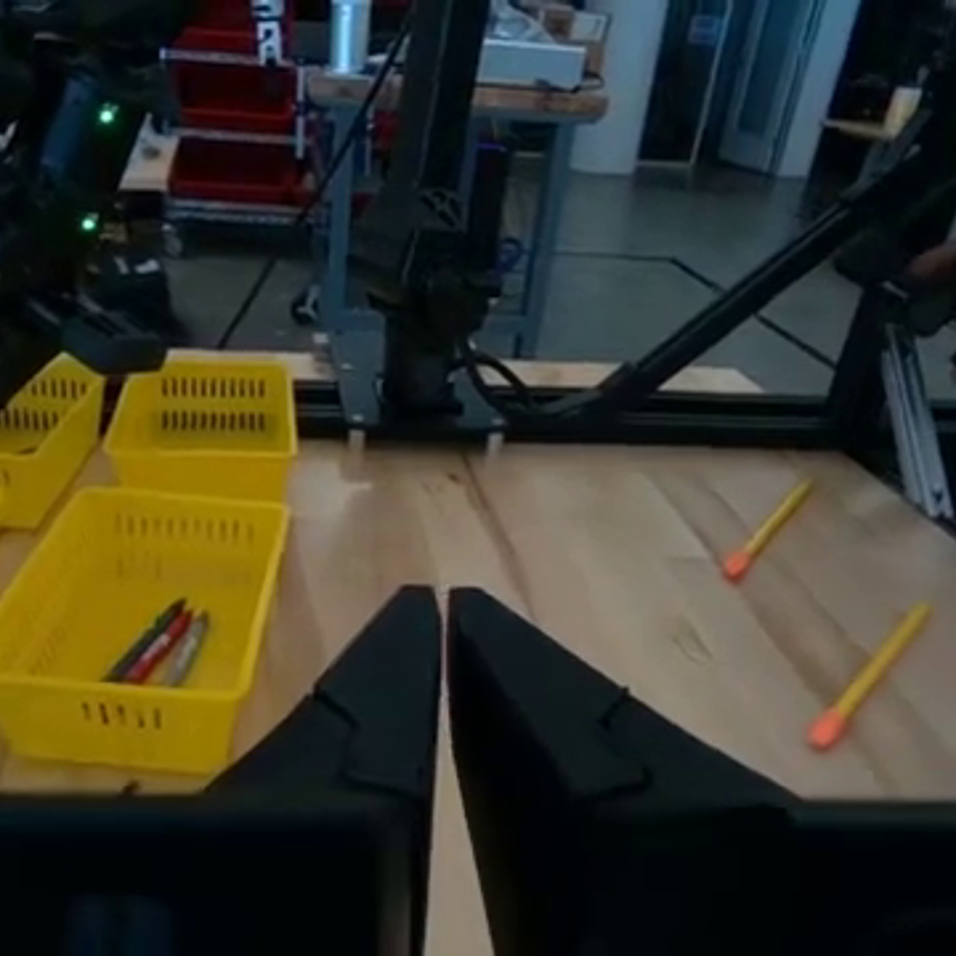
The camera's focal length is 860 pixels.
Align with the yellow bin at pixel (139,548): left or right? Left
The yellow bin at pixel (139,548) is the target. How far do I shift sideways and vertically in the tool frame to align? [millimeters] 141 millimetres left, 137 millimetres down
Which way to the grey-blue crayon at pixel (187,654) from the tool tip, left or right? Left
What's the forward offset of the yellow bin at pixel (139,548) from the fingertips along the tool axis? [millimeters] About 332 millimetres
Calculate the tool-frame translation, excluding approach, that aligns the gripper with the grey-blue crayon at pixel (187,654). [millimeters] 105 millimetres left, 167 millimetres down
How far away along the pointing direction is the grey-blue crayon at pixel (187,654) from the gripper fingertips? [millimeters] About 272 millimetres
